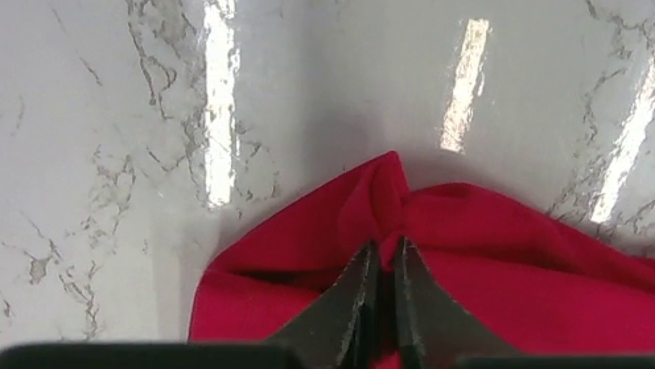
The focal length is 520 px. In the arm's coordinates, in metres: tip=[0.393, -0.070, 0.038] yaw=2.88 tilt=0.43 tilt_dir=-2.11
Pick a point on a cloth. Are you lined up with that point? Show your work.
Cloth: at (550, 288)
Spot straight below the gripper: (380, 226)
Error right in the image ≈ 0.058 m
Error up in the image ≈ -0.026 m
Image right, in the arm's axes = (cos(yaw), sin(yaw)) = (cos(2.88), sin(2.88)) = (-0.966, 0.259)
Image up, in the arm's axes = (-sin(yaw), cos(yaw)) = (-0.259, -0.966)
Move = error right · image right + error up · image up = 0.058 · (-0.966, 0.259) + (-0.026) · (-0.259, -0.966) = (-0.049, 0.040) m
Target = tip + move = (0.393, -0.070) + (-0.049, 0.040) = (0.344, -0.030) m
Distance to move = √((-0.049)² + 0.040²) = 0.063 m
Lined up (within 0.02 m)? 0.063 ≥ 0.02, so no
